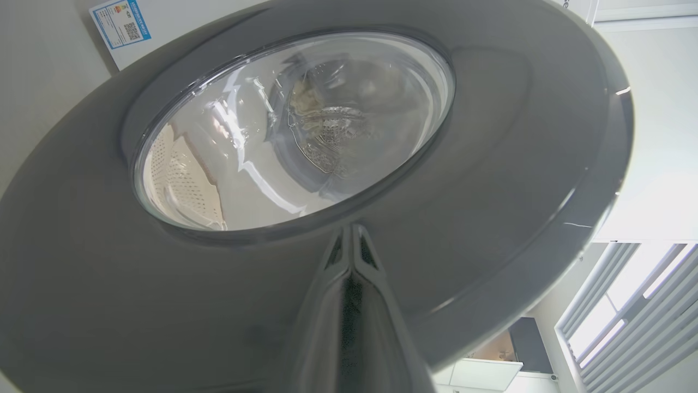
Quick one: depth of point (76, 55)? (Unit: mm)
452 mm

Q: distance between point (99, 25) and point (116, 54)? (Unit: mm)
57 mm

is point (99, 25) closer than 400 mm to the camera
no

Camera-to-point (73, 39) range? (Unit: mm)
447 mm

